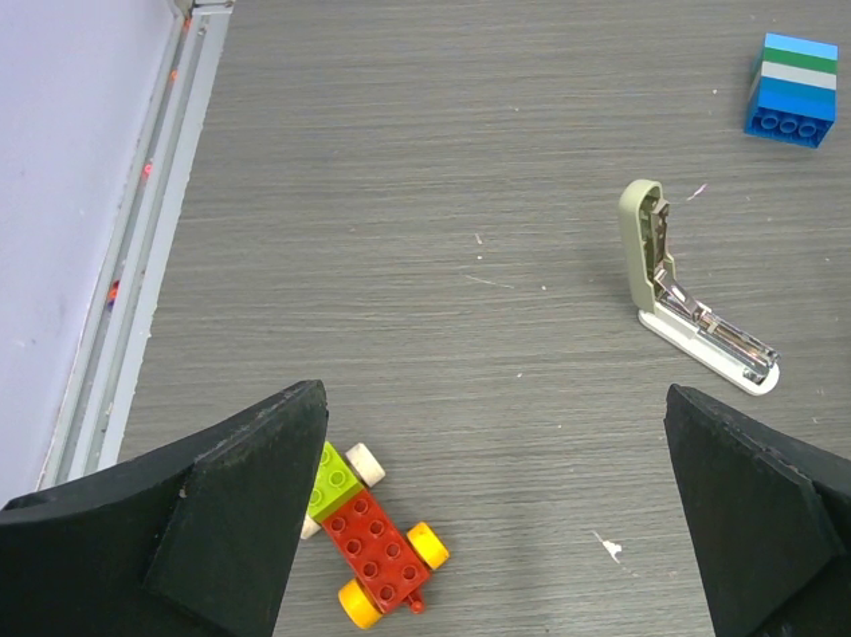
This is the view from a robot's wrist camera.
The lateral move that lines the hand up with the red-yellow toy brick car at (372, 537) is seventy-two millimetres to the left.
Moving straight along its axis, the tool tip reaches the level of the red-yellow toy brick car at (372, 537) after thirty-seven millimetres.
